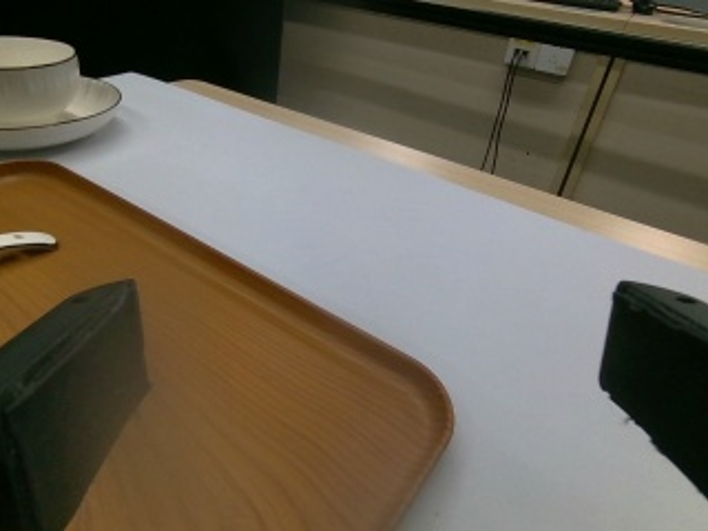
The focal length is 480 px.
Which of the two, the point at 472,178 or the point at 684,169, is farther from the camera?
the point at 684,169

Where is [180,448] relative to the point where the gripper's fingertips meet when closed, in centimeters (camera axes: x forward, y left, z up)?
(7.5, 7.2, -6.6)

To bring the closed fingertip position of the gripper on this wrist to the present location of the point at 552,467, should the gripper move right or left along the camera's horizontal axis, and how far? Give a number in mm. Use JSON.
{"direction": "right", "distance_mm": 80}

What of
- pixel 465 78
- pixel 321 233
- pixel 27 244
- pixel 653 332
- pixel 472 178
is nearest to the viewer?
pixel 653 332

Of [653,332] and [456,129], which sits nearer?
[653,332]

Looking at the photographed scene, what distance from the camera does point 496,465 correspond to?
203 mm

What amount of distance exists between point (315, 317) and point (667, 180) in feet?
4.32

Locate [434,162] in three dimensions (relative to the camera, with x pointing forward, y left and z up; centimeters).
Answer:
(52.0, -8.5, 11.0)

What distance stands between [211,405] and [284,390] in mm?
33

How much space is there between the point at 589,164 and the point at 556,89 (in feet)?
0.74

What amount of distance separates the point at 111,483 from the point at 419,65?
57.37 inches

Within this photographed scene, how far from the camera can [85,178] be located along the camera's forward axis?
347 millimetres

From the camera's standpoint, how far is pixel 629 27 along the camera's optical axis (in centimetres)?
97.4

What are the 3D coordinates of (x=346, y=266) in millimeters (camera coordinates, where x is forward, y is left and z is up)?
(311, 6, -1)

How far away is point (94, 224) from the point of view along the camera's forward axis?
0.31 m

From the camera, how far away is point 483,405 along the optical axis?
22.8 cm

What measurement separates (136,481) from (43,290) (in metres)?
0.14

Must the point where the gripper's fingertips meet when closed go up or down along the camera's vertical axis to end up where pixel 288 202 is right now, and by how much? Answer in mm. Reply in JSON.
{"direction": "up", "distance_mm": 56}

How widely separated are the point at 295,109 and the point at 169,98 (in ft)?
4.02

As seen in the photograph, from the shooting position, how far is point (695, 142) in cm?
119.5

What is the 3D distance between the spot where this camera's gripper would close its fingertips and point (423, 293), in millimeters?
188

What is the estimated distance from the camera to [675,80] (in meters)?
1.17

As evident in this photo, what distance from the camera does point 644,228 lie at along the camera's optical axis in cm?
45.3

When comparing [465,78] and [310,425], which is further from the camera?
[465,78]

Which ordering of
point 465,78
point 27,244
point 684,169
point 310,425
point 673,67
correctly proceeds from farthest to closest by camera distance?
point 465,78
point 684,169
point 673,67
point 27,244
point 310,425

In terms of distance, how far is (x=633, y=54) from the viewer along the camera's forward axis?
3.052ft

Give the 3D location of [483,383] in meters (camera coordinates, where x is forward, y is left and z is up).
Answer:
(0.240, -0.063, -0.058)
